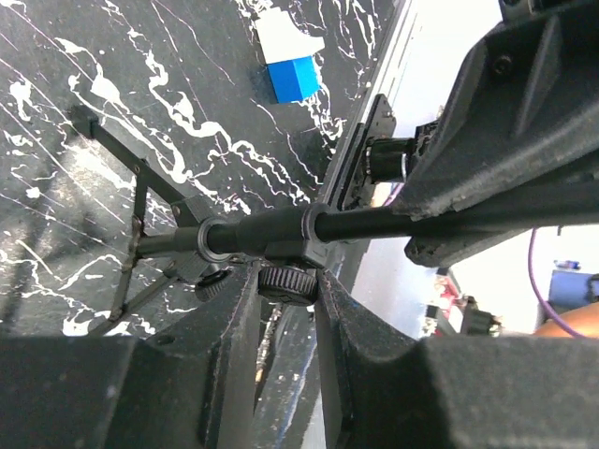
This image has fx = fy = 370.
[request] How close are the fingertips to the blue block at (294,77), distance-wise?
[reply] 25.3 cm
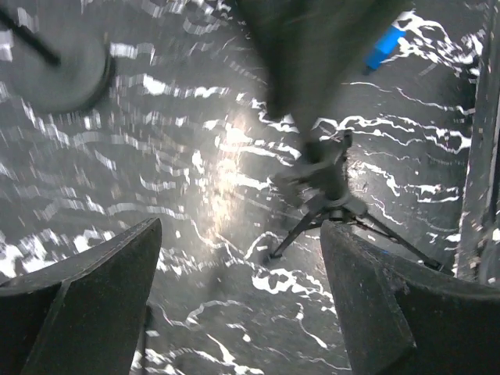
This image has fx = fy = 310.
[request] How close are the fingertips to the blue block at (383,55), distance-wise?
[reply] 27.8 cm
